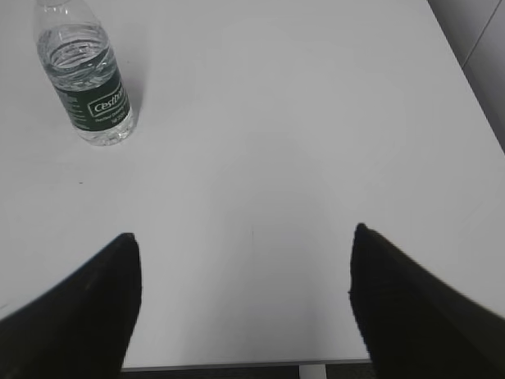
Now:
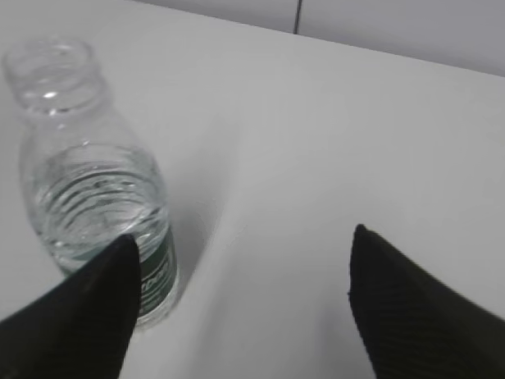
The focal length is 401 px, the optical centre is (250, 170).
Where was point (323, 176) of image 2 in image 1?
[207, 41]
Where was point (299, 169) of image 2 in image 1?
[190, 40]
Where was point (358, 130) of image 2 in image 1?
[225, 8]
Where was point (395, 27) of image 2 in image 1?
out of view
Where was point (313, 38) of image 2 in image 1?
out of view
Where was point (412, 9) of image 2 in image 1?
out of view
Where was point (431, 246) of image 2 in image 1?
[278, 63]
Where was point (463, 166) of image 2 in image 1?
[294, 15]
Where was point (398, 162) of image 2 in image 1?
[253, 22]
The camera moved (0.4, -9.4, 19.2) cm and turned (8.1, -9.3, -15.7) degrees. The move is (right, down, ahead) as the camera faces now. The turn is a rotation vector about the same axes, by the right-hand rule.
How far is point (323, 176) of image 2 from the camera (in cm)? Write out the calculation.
In image 1: (207, 41)
Lens distortion: small
Corrected for the turn = (207, 41) rotated by (-8.1, 9.3, 15.7) degrees = (300, 103)
Shift in y = 103 - 176 = -73 px
Pixels from centre = 103 - 170 = -67 px
Depth = (focal length × move down - pixels from centre × move ahead) / shift = (401 × (-9.4) - (-67) × 19.2) / (-73) = (-3769.4 - (-1286.4)) / (-73) = -2483 / (-73) = 34.0 cm
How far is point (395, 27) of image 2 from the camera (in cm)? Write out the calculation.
In image 1: out of view, so can't triangulate
Depth by eye ≈ 48.1 cm
